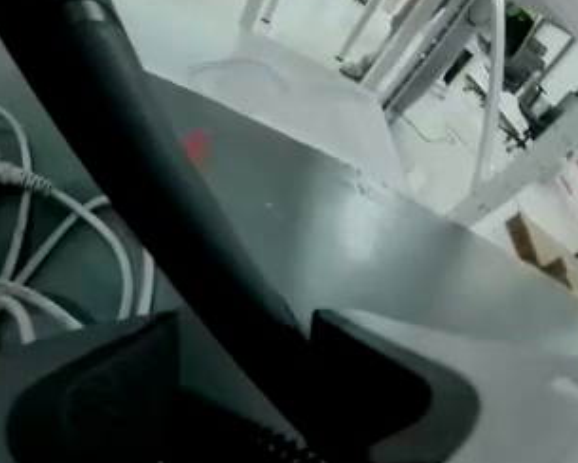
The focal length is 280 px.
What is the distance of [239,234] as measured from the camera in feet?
0.845

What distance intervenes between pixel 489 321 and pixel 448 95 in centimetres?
288.2

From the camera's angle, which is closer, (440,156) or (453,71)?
(440,156)

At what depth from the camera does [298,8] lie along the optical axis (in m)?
1.850

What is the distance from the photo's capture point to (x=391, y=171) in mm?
677

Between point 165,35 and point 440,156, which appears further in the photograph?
point 440,156

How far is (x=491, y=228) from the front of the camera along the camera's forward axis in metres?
1.317

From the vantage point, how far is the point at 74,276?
16.8 cm

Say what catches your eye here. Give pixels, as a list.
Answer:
- black hose (84, 50)

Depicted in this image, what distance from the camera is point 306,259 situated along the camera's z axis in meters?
0.281

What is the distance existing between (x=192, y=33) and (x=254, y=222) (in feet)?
2.047

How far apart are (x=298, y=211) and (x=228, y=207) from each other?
0.258 ft

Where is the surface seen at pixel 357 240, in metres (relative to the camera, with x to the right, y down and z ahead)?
(0.077, 0.010, 0.328)

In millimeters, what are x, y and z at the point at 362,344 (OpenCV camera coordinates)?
(20, 30, 77)

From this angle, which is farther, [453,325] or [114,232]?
[453,325]

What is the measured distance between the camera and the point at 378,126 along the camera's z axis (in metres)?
0.776

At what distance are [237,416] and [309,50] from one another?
1663 millimetres

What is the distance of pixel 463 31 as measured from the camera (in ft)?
2.344
